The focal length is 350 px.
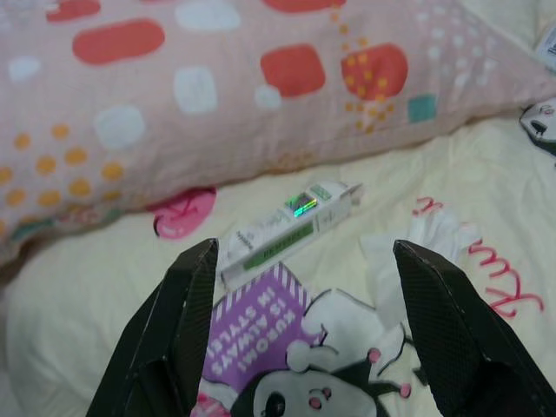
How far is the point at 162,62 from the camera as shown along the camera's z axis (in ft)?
0.993

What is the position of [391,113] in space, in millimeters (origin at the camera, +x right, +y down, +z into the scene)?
(121, -102, 366)

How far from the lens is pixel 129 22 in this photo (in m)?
0.319

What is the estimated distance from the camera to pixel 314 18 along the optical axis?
345 millimetres

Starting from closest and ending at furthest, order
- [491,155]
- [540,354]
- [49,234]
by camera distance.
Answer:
[540,354], [49,234], [491,155]

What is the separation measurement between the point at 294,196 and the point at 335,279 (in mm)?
86

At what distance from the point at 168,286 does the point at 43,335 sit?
1.020ft

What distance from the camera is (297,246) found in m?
0.331

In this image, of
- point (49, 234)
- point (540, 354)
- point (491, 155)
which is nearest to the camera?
point (540, 354)

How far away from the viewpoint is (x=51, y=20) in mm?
320

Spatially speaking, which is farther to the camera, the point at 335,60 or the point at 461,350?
the point at 335,60

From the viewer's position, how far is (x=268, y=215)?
0.323 metres

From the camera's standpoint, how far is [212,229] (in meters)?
0.335

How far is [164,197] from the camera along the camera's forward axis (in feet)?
1.075

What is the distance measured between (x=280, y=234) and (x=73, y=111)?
199mm

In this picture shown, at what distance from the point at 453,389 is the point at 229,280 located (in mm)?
241

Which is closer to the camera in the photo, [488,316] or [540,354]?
[488,316]

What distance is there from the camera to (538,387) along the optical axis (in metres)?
0.062

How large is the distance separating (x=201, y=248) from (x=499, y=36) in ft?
1.539

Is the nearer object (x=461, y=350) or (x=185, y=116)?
(x=461, y=350)

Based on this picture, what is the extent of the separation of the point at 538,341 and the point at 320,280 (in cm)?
18.7

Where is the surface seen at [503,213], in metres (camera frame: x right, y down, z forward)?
(0.234, 0.003, 0.358)

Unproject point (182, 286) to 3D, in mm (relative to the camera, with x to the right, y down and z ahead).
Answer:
(-22, 18, 81)
